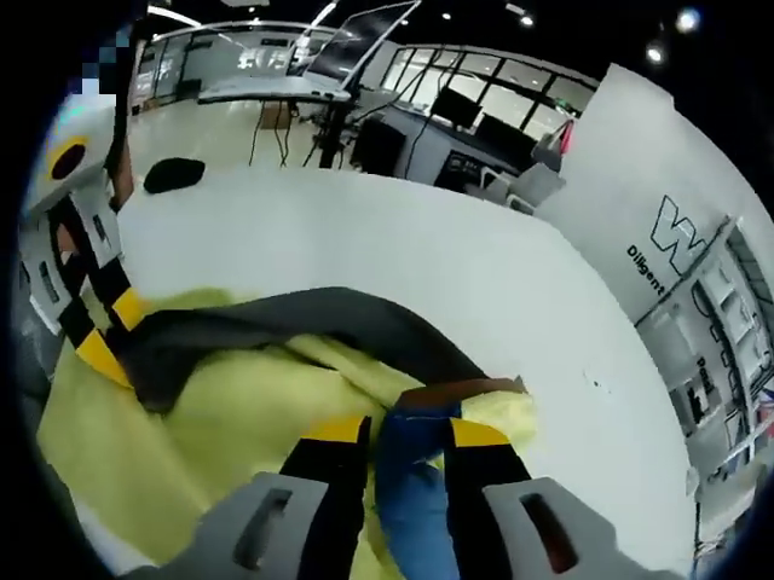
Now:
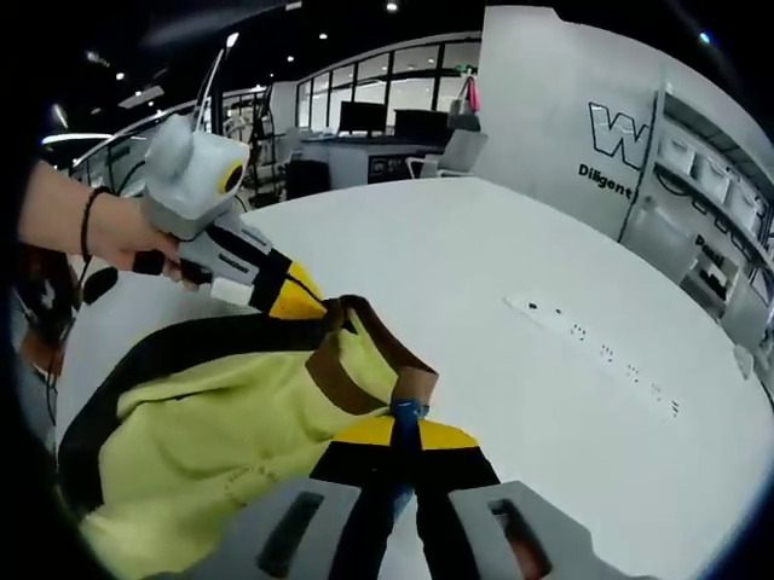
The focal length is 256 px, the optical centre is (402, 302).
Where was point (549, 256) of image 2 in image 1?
[606, 341]
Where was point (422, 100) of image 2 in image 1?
[511, 115]
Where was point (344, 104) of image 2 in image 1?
[444, 89]
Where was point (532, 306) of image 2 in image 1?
[597, 383]
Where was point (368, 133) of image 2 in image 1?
[453, 125]
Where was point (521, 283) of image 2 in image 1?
[593, 361]
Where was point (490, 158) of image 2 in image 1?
[559, 204]
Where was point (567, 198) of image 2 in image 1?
[607, 269]
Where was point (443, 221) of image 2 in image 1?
[547, 277]
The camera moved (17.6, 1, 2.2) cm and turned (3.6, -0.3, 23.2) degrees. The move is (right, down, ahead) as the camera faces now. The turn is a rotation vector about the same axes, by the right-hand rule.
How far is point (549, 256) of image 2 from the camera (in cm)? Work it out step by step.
Same point in image 1: (606, 341)
Lens distortion: too large to triangulate
Depth by eye ≈ 36.4 cm
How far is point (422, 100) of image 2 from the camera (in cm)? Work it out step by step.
Same point in image 1: (511, 115)
Lens distortion: too large to triangulate
Depth by eye ≈ 282.2 cm
